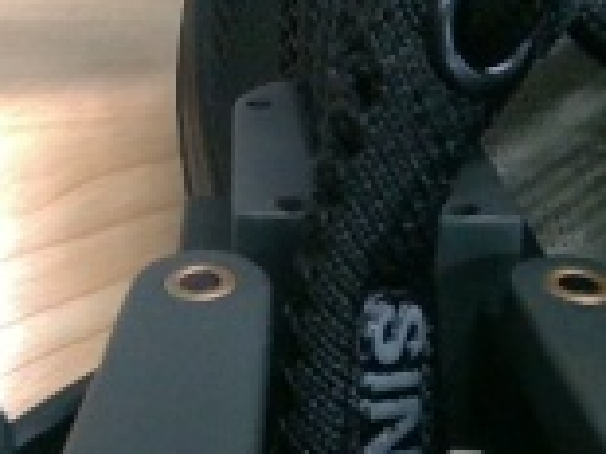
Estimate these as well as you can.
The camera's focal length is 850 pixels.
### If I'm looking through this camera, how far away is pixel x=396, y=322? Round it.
8 cm

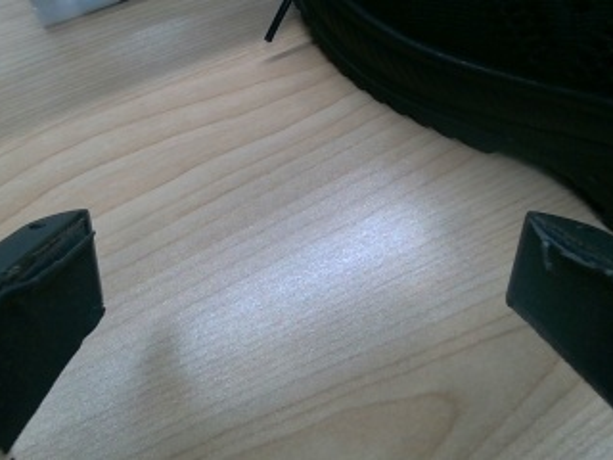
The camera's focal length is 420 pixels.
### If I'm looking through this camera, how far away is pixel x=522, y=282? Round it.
9 cm

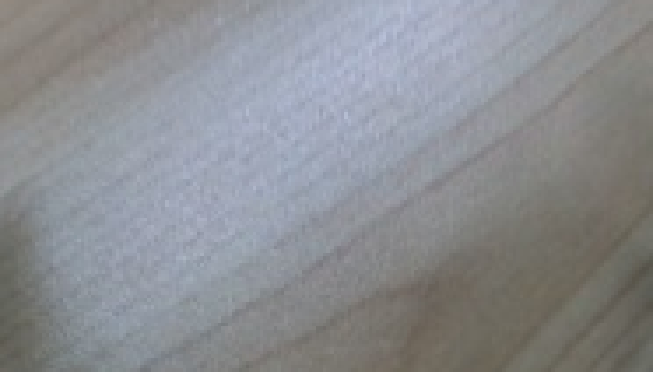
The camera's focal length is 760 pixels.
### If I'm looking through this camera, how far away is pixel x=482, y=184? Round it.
11 cm

